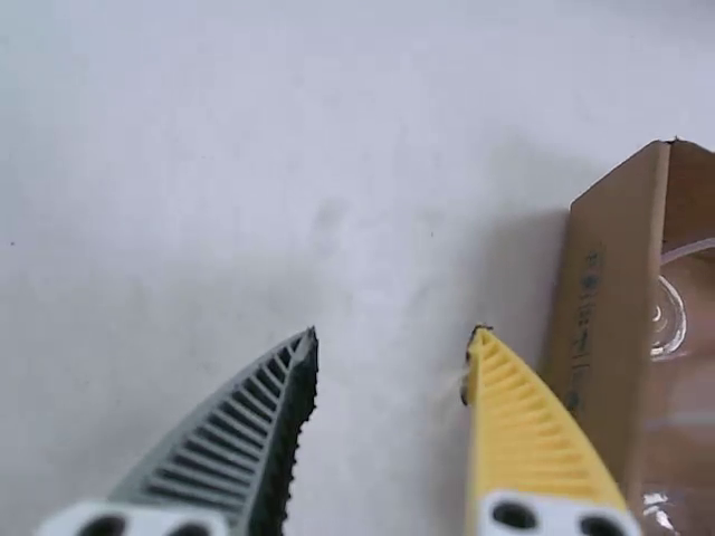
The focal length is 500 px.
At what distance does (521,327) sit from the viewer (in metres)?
0.194

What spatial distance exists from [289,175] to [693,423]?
0.179 meters

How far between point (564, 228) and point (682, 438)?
0.089 meters

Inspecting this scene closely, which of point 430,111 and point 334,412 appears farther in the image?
point 430,111

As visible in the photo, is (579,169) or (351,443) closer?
(351,443)

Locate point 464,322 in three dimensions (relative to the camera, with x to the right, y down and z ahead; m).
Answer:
(0.040, 0.020, 0.191)

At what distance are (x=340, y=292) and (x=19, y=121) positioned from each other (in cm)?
13.9

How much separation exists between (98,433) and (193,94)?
0.133 m

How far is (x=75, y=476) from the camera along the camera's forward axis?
15.6 cm

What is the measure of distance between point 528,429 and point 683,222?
13.3 cm

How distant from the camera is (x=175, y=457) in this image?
0.087m

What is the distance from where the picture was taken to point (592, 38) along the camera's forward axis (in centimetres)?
25.1

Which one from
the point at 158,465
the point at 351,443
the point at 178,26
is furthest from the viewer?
the point at 178,26

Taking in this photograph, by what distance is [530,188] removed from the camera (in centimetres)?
21.5

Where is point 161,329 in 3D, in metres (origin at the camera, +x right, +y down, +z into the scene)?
(-0.068, 0.020, 0.174)

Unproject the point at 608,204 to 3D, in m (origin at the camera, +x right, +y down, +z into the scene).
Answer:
(0.089, -0.023, 0.181)

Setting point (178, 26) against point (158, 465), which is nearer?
point (158, 465)

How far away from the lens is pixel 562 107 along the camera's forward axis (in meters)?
0.233

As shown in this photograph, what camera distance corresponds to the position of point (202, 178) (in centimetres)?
19.5

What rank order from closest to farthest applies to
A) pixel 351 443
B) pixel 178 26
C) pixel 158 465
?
pixel 158 465
pixel 351 443
pixel 178 26

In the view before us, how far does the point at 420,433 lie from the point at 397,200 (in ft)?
0.296

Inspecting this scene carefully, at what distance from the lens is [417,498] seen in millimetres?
168

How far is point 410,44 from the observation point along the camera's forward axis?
0.234m
